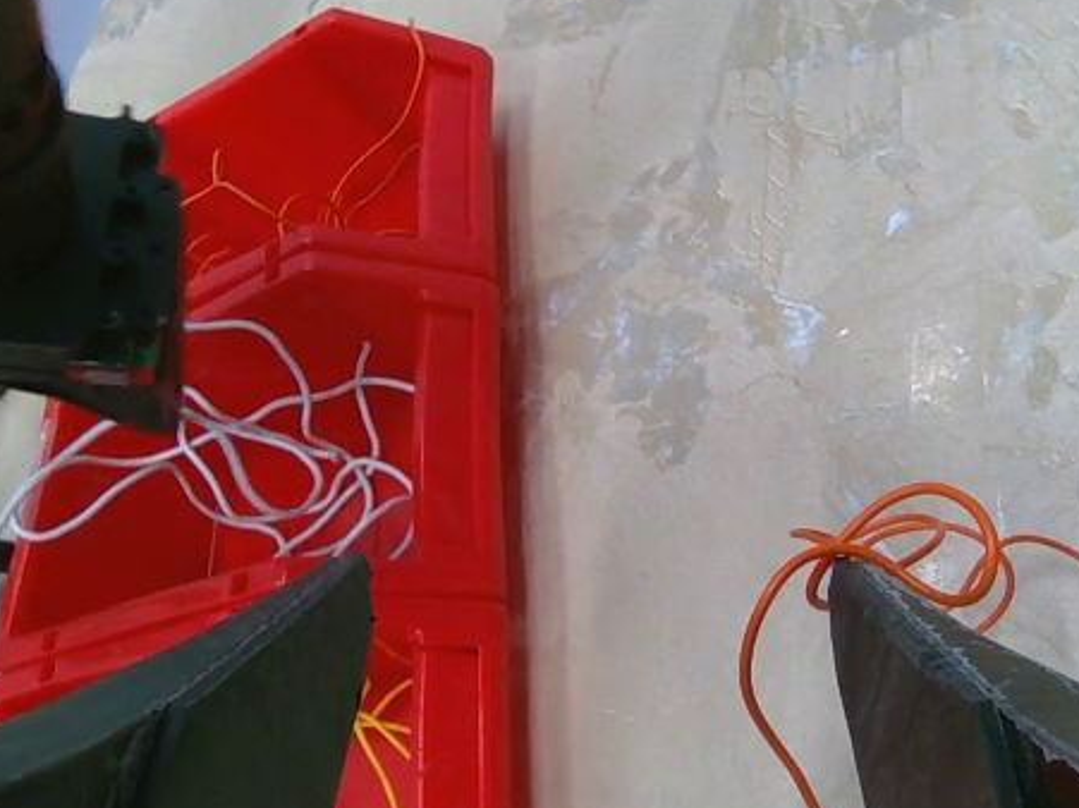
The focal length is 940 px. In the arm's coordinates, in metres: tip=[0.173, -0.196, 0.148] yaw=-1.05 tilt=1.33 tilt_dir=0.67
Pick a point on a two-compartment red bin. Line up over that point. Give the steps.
Two-compartment red bin: pixel (381, 99)
Going straight down, the gripper lands at: (860, 705)
Error right in the picture ≈ -0.166 m
Error up in the picture ≈ 0.255 m
Picture right, in the arm's axes = (cos(yaw), sin(yaw)) = (cos(-1.05), sin(-1.05)) = (0.498, -0.867)
Picture up, in the arm's axes = (-sin(yaw), cos(yaw)) = (0.867, 0.498)
Move = error right × picture right + error up × picture up = -0.166 × (0.498, -0.867) + 0.255 × (0.867, 0.498) = (0.138, 0.271) m
New position = tip + move = (0.173, -0.196) + (0.138, 0.271) = (0.311, 0.075) m
Distance to move = √(0.138² + 0.271²) = 0.304 m
Lined up before the move (within 0.02 m)? 0.304 ≥ 0.02, so no
